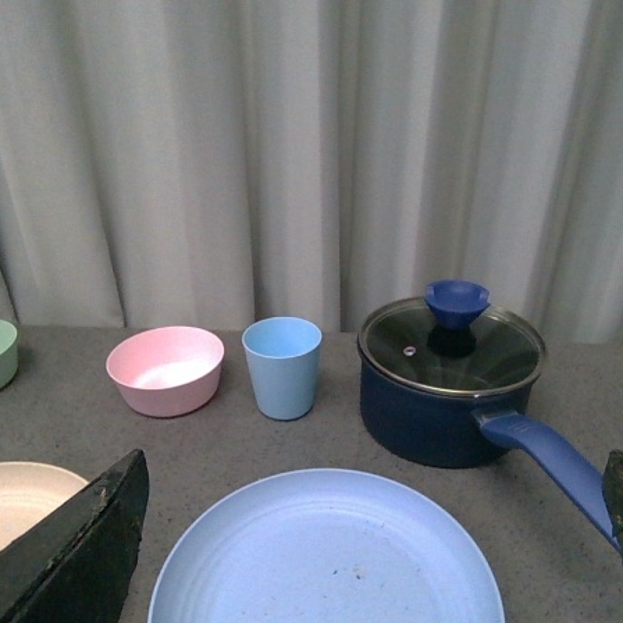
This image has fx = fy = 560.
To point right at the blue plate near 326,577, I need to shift 0 in left and 11 in down.
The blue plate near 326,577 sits 16 in from the camera.
